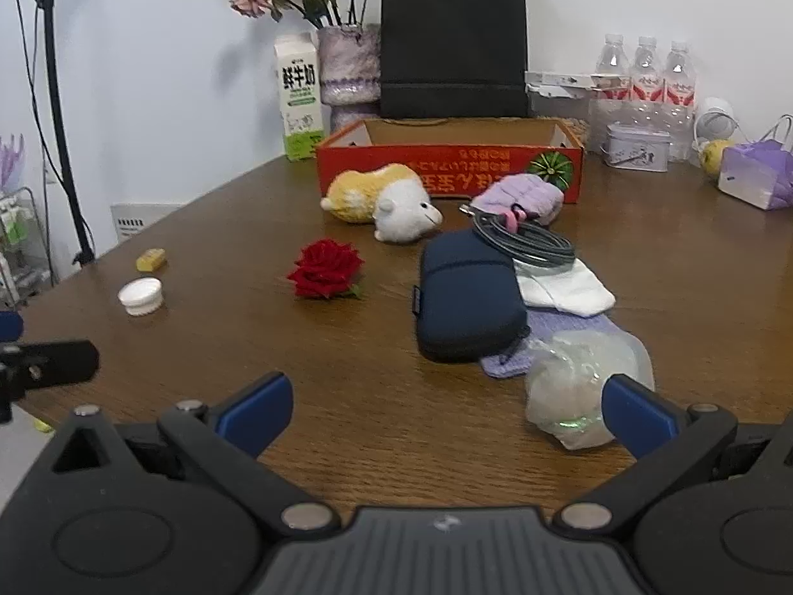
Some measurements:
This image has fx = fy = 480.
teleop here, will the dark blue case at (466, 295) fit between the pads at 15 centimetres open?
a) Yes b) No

a

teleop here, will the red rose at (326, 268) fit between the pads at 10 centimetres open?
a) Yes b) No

a

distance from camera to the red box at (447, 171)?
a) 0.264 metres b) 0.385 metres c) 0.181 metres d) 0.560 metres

d

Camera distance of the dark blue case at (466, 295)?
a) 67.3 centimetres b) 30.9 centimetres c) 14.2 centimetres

b

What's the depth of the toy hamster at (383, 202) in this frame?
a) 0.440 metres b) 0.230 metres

a

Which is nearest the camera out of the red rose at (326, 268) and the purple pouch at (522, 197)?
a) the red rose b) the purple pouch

a

